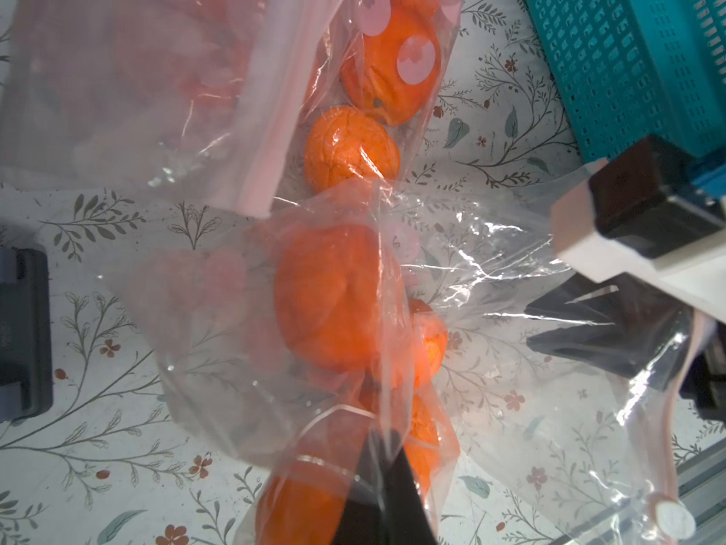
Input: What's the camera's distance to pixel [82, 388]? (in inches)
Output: About 8.9 inches from the camera.
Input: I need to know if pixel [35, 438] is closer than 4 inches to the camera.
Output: nope
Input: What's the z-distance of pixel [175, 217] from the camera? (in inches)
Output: It's 9.7 inches away.
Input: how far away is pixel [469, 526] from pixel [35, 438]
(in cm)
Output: That's roughly 32.3 centimetres.
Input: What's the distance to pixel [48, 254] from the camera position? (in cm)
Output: Roughly 23.4 centimetres from the viewpoint.
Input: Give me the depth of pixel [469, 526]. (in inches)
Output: 9.7 inches, roughly.
